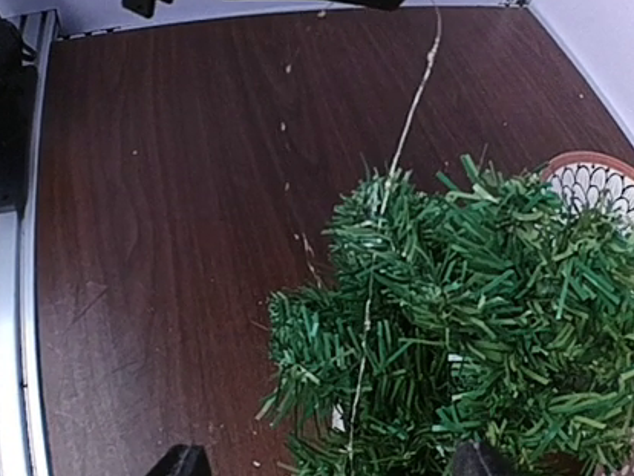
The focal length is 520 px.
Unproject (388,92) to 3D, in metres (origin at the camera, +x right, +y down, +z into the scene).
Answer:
(0.081, -0.165, 0.572)

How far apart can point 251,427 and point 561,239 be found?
0.945 feet

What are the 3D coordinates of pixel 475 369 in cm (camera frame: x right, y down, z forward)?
(5.7, 4.8, 17.9)

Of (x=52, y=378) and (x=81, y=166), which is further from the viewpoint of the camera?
(x=81, y=166)

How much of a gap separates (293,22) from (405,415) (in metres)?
0.554

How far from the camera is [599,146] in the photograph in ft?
1.896

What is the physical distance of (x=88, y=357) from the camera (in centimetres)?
38.0

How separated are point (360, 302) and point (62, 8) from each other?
619 millimetres

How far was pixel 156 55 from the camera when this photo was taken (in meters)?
0.560

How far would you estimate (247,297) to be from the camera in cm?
42.6

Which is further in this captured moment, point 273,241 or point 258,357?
point 273,241

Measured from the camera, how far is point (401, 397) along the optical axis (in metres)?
0.190

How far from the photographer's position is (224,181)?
1.579 ft

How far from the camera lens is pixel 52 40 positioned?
22.00 inches

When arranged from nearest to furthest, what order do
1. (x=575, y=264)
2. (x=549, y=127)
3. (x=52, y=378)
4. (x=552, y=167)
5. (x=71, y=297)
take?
(x=575, y=264) < (x=52, y=378) < (x=71, y=297) < (x=552, y=167) < (x=549, y=127)

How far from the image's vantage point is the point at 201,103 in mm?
530

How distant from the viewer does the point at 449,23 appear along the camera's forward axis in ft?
2.179

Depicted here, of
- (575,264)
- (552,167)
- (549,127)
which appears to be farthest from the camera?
(549,127)

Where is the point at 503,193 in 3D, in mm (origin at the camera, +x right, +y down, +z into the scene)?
(61, -14, 163)

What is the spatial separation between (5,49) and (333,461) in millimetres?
414

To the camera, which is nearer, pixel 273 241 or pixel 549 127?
pixel 273 241

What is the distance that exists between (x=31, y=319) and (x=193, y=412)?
158 millimetres

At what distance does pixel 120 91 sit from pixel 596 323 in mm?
518
